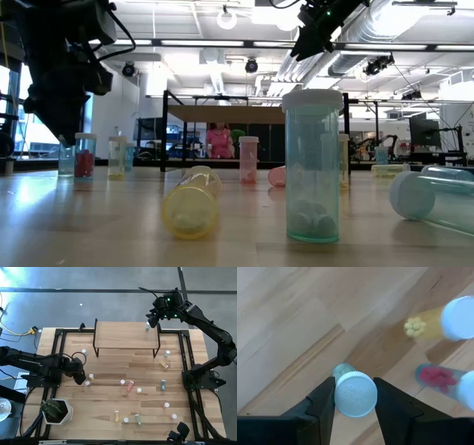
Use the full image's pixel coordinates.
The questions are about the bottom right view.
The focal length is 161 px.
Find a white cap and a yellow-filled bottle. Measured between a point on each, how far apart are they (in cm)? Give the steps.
White cap: at (355, 394), depth: about 8.5 cm
Yellow-filled bottle: at (459, 316), depth: about 9.5 cm
Gap in the image plane: about 7.8 cm
Depth gap = 9.5 - 8.5 = 1.0 cm
Total distance = sqrt(gap in the image plane^2 + depth gap^2) = sqrt(7.8^2 + 1.0^2) = 7.9 cm
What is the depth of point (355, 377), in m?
0.09
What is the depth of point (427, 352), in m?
0.16
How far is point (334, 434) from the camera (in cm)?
16.0
